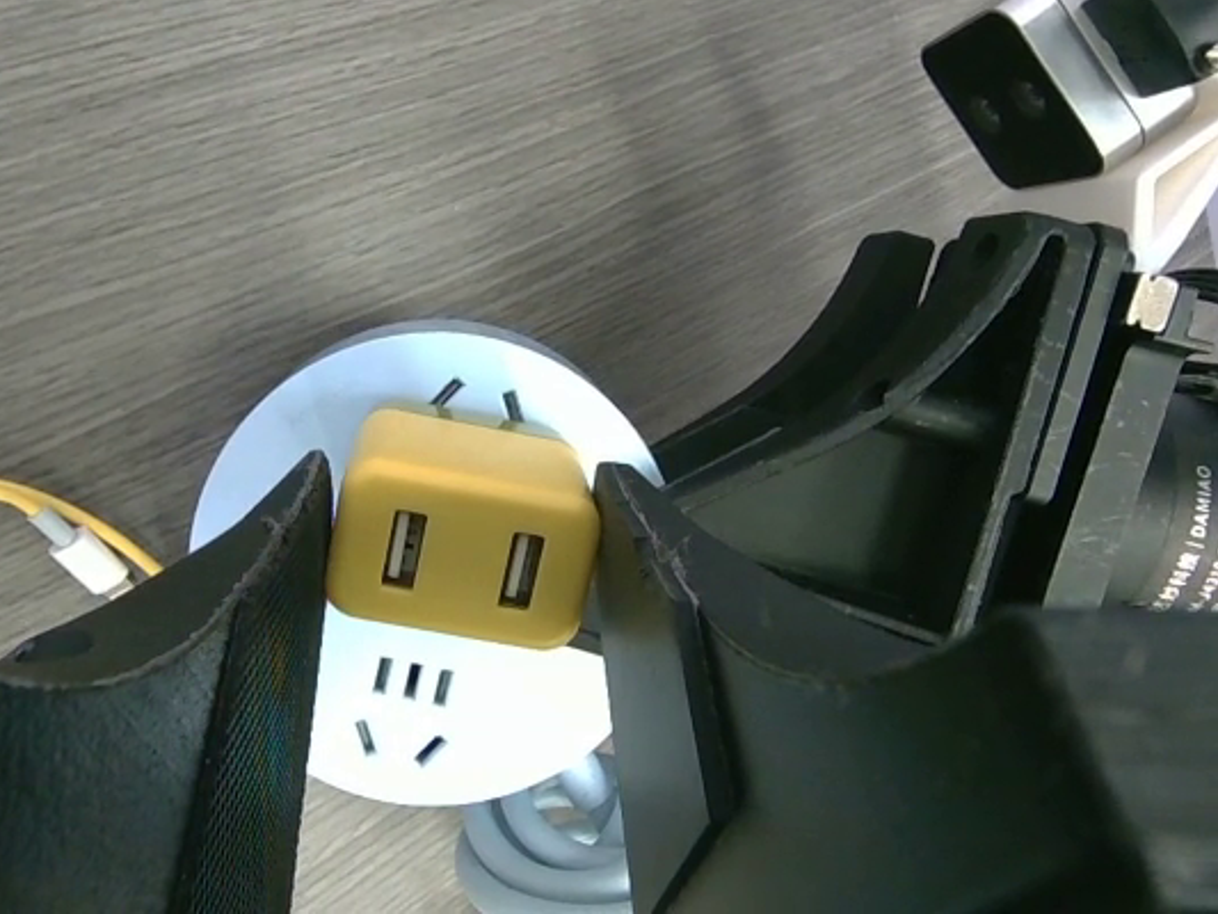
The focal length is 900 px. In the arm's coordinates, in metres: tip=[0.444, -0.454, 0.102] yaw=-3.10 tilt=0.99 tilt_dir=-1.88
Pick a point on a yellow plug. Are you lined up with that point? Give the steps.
Yellow plug: pixel (458, 528)
Where the gripper would land if it went straight down: (473, 480)
Offset right in the image ~ -0.009 m
Offset up in the image ~ -0.006 m
Image right, in the arm's axes = (cos(yaw), sin(yaw)) = (cos(-3.10), sin(-3.10)) = (-0.999, -0.042)
Image up, in the arm's axes = (-sin(yaw), cos(yaw)) = (0.042, -0.999)
Move = offset right * image right + offset up * image up = -0.009 * (-0.999, -0.042) + (-0.006) * (0.042, -0.999) = (0.009, 0.006) m
Target = tip + move = (0.444, -0.454) + (0.009, 0.006) = (0.453, -0.448) m
Length of the move = sqrt(0.009**2 + 0.006**2) = 0.011 m
Lined up (within 0.02 m)? 0.011 < 0.02, so yes
